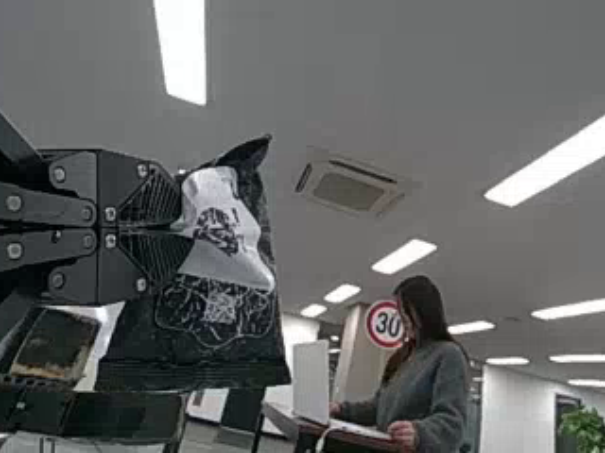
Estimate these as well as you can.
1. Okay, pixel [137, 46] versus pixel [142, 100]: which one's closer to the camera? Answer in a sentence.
Of pixel [137, 46] and pixel [142, 100], the camera is closer to pixel [137, 46].
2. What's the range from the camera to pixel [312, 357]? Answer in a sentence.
The depth of pixel [312, 357] is 1.37 m.
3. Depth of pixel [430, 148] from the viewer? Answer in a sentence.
Pixel [430, 148] has a depth from the camera of 2.88 m.
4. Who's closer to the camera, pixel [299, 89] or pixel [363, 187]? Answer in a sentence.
Of pixel [299, 89] and pixel [363, 187], the one in front from the camera's view is pixel [299, 89].
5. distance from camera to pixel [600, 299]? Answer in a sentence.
From the viewpoint of this photo, pixel [600, 299] is 4.44 m away.
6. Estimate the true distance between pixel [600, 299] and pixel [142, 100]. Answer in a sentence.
The distance from pixel [600, 299] to pixel [142, 100] is 5.06 m.
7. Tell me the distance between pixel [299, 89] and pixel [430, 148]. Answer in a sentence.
Measured in 3D, the distance from pixel [299, 89] to pixel [430, 148] is 1.01 m.
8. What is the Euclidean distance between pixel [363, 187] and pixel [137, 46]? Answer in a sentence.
Measured point to point, pixel [363, 187] and pixel [137, 46] are 2.01 m apart.
